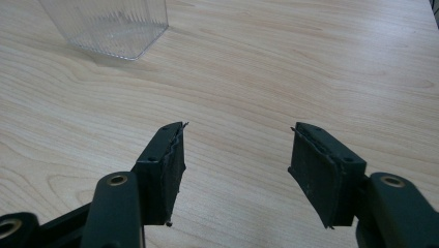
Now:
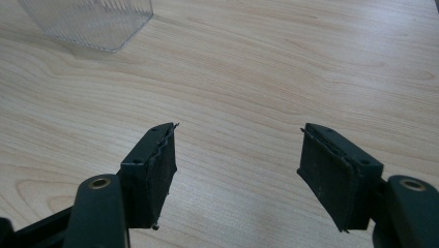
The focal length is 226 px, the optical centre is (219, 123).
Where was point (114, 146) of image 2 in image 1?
[135, 145]
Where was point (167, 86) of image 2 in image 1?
[183, 91]
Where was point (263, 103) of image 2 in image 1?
[273, 108]
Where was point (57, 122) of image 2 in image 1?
[82, 123]
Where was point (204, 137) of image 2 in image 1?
[218, 139]
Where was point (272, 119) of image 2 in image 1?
[282, 123]
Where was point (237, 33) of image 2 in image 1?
[247, 44]
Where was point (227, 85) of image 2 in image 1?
[238, 91]
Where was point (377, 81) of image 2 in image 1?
[380, 88]
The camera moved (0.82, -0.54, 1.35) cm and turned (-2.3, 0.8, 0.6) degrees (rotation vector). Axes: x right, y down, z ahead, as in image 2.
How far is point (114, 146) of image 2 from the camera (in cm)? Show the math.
Match in image 1: (135, 145)
Lens distortion: small
With the camera's turn undone = (135, 145) rotated by (2.3, -0.8, -0.6) degrees = (132, 137)
Shift in x = 132 − 114 = 18 px
Pixels from centre = 132 − 219 = -87 px
Depth = (focal length × move right − pixels from centre × move ahead) ÷ shift = (226 × 0.82 − (-87) × 1.35) ÷ 18 = (185.32 − (-117.45)) ÷ 18 = 302.77 ÷ 18 = 16.8 cm
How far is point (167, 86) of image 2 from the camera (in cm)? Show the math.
Match in image 1: (183, 91)
Lens distortion: small
With the camera's turn undone = (183, 91) rotated by (2.3, -0.8, -0.6) degrees = (179, 82)
Shift in x = 179 − 167 = 12 px
Pixels from centre = 179 − 219 = -40 px
Depth = (focal length × move right − pixels from centre × move ahead) ÷ shift = (226 × 0.82 − (-40) × 1.35) ÷ 12 = (185.32 − (-54)) ÷ 12 = 239.32 ÷ 12 = 19.9 cm
